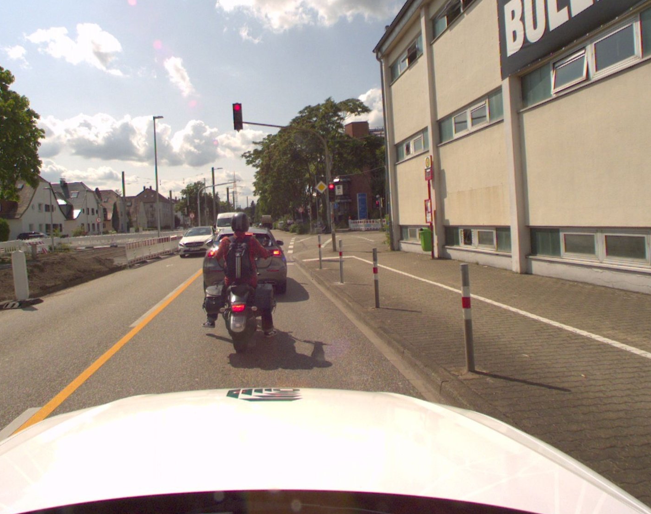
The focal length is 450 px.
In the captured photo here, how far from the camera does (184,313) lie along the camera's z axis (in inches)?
292

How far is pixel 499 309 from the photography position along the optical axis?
22.6 feet

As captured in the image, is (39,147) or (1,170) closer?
(1,170)

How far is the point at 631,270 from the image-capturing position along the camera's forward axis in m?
7.87

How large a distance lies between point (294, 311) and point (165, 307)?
2.35 meters

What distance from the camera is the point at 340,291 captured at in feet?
30.2

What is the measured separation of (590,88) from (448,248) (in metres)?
6.69

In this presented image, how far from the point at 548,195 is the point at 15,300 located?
1146 centimetres

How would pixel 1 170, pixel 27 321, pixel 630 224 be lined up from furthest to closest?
pixel 1 170
pixel 630 224
pixel 27 321

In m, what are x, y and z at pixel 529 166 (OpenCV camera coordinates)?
(4.17, -1.92, 10.11)

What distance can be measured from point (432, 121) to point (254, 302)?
1099 centimetres

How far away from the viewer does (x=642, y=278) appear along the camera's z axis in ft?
25.2

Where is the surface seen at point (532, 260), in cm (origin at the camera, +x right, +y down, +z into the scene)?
(424, 3, 1035)

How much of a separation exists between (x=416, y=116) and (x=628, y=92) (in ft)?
29.3

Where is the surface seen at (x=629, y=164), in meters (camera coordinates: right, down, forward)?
(4.60, -1.46, 7.67)

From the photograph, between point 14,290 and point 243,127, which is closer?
point 14,290

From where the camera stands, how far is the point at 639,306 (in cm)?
681

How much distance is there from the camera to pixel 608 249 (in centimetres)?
840

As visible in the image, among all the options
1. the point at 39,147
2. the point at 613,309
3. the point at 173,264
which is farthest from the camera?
the point at 39,147

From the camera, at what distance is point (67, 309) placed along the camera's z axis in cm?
829

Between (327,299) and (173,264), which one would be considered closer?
(327,299)

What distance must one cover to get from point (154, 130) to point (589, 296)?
25.8 metres

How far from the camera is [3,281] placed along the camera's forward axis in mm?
9747
